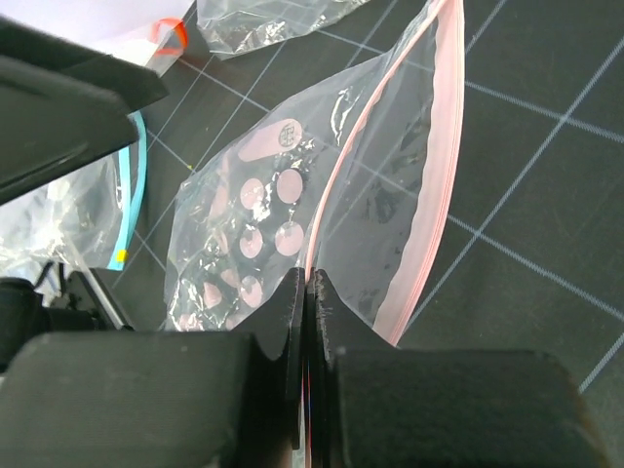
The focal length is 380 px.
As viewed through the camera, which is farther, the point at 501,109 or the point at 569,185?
the point at 501,109

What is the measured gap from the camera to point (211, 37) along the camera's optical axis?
0.439 m

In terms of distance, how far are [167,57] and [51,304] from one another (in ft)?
1.168

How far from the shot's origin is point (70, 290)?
49.9cm

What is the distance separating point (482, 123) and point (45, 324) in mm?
460

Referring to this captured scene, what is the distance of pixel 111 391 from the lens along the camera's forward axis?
3.1 cm

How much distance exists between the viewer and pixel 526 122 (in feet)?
0.975

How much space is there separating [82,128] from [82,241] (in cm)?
41.6

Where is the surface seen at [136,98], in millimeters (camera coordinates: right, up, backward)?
(-84, 64, -179)

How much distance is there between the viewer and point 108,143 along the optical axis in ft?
0.333

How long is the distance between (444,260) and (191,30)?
49.0cm

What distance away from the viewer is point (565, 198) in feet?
0.887

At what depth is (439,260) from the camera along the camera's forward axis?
0.299 m

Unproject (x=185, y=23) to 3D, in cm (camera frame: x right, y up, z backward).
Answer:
(-19.1, 31.3, -56.5)

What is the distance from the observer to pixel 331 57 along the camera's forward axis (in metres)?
0.409

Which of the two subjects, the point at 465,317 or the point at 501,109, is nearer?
the point at 465,317

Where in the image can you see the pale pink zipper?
[444,146]
